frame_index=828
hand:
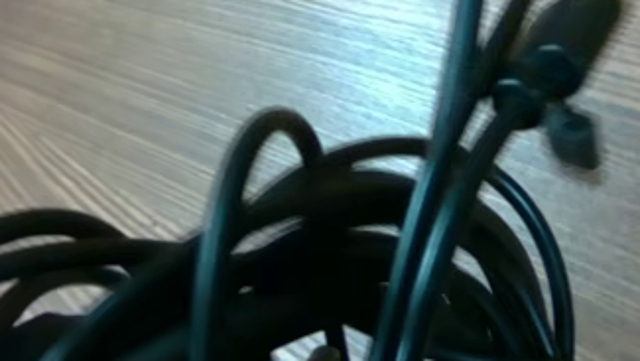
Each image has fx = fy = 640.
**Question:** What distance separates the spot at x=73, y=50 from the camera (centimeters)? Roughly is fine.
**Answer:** about 40 cm

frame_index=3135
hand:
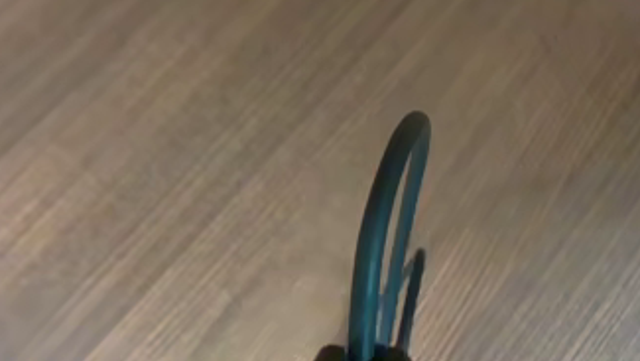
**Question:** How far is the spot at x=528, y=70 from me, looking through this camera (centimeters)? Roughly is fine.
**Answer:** about 34 cm

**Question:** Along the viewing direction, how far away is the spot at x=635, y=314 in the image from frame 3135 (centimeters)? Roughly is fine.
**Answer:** about 29 cm

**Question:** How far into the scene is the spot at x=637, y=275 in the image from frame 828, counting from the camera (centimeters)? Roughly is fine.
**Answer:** about 19 cm

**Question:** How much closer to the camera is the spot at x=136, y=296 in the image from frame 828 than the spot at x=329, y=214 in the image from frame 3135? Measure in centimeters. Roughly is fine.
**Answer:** 23 cm

